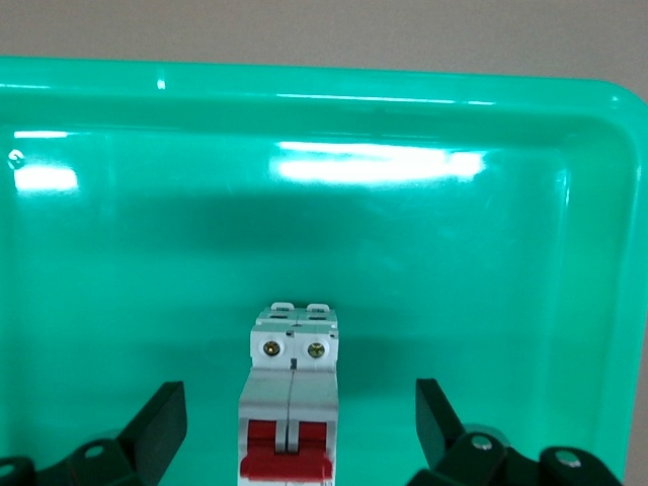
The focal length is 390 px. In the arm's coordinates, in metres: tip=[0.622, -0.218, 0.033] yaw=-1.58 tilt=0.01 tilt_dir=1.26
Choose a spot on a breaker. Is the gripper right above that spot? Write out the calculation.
Breaker: at (293, 395)
Where the gripper would land: (300, 387)
Gap right in the picture ≈ -0.001 m
Gap up in the picture ≈ 0.006 m (measured parallel to the ground, though from here the point appears below the landing spot)
Picture right, in the arm's axes = (cos(yaw), sin(yaw)) = (cos(-1.58), sin(-1.58)) = (-0.009, -1.000)
Picture up, in the arm's axes = (-sin(yaw), cos(yaw)) = (1.000, -0.009)
Move = gap right × picture right + gap up × picture up = -0.001 × (-0.009, -1.000) + 0.006 × (1.000, -0.009) = (0.006, 0.001) m
New position = tip + move = (0.622, -0.218) + (0.006, 0.001) = (0.628, -0.217) m
Distance to move = √(0.006² + 0.001²) = 0.006 m
Lined up (within 0.02 m)? 0.006 < 0.02, so yes
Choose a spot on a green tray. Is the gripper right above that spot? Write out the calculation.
Green tray: at (567, 304)
Where the gripper would land: (300, 387)
Gap right in the picture ≈ 0.131 m
Gap up in the picture ≈ 0.025 m
Picture right, in the arm's axes = (cos(yaw), sin(yaw)) = (cos(-1.58), sin(-1.58)) = (-0.009, -1.000)
Picture up, in the arm's axes = (-sin(yaw), cos(yaw)) = (1.000, -0.009)
Move = gap right × picture right + gap up × picture up = 0.131 × (-0.009, -1.000) + 0.025 × (1.000, -0.009) = (0.024, -0.131) m
New position = tip + move = (0.622, -0.218) + (0.024, -0.131) = (0.646, -0.349) m
Distance to move = √(0.024² + (-0.131)²) = 0.133 m
Lined up (within 0.02 m)? 0.133 ≥ 0.02, so no
